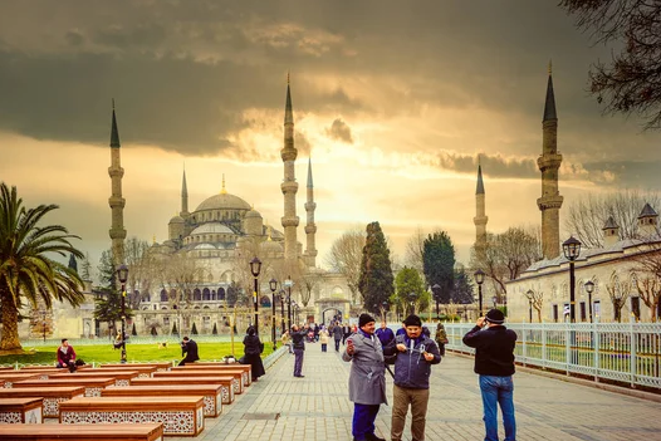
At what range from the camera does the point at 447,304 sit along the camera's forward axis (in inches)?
2486

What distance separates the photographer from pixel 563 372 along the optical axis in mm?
14731

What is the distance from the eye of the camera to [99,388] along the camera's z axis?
33.6ft

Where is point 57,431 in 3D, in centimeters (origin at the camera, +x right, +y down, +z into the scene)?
(-257, 199, 553)

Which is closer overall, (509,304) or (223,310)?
(509,304)

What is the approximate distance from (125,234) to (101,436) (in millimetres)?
66889

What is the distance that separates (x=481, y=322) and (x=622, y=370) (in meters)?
3.95

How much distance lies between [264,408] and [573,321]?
9.56 metres

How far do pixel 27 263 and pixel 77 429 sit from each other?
67.5ft

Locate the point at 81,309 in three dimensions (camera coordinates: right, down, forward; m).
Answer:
(-19.56, 7.00, 46.10)

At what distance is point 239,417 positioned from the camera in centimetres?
892

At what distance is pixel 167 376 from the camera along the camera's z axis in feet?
35.0

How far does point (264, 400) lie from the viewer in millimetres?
10928

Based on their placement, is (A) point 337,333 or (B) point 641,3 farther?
(A) point 337,333

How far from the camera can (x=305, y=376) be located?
1572cm

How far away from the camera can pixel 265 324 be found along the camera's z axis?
62153mm

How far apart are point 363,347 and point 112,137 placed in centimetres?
7096

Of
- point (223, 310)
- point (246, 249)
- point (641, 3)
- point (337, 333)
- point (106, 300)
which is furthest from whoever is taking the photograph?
point (246, 249)

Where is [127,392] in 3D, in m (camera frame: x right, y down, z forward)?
(-2.86, 2.42, 8.29)

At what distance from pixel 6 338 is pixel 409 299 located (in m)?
38.3

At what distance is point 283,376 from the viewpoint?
1571 centimetres

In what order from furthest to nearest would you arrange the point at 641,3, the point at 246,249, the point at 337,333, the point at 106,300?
1. the point at 246,249
2. the point at 106,300
3. the point at 337,333
4. the point at 641,3

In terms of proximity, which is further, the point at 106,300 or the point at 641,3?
the point at 106,300
